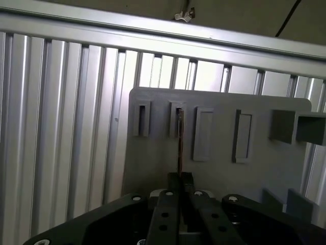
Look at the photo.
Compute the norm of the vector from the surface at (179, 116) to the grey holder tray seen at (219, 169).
3.3 in
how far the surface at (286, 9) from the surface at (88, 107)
44.6 in
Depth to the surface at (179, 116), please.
7.6 in
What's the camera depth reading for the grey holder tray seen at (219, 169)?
9.0 in
